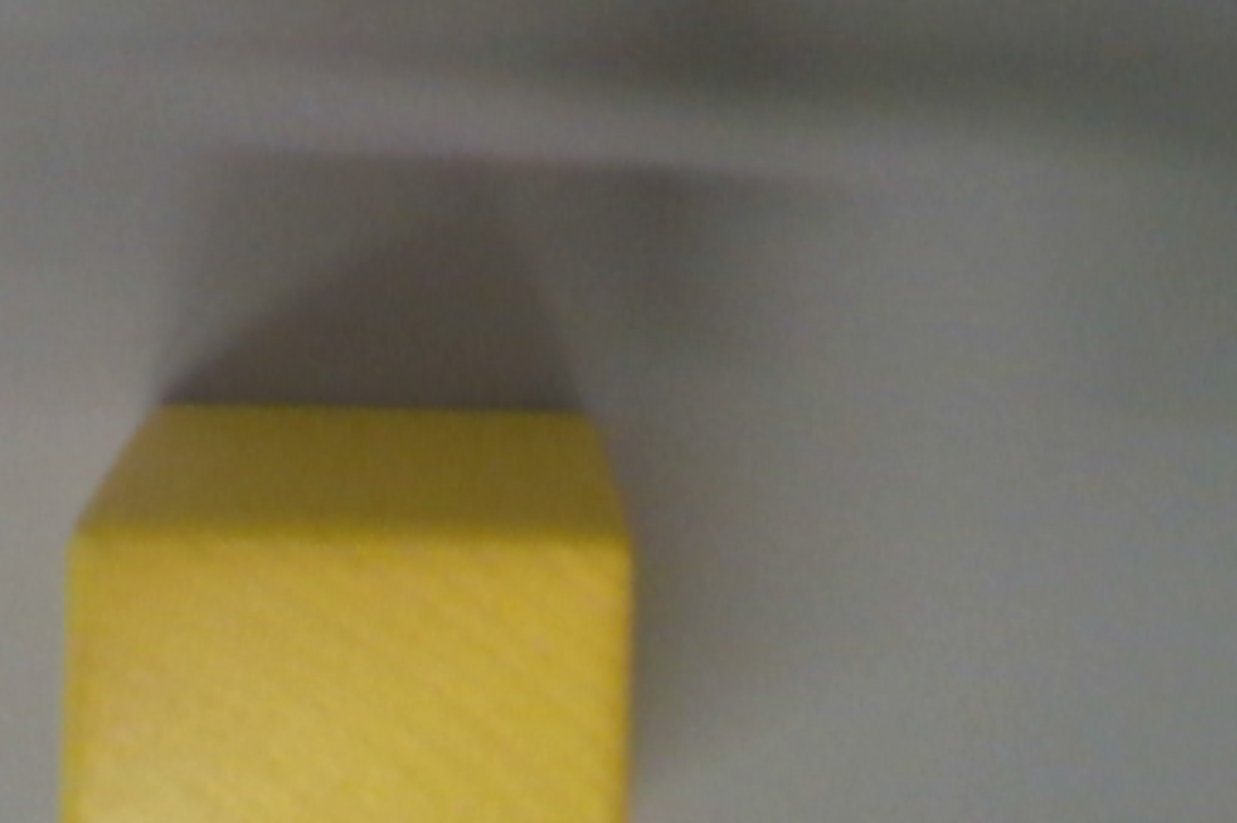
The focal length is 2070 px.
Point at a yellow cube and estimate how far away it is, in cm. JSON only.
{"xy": [351, 613], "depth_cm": 15.4}
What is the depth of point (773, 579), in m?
0.199
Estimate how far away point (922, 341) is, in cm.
19.6
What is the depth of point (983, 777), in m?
0.200
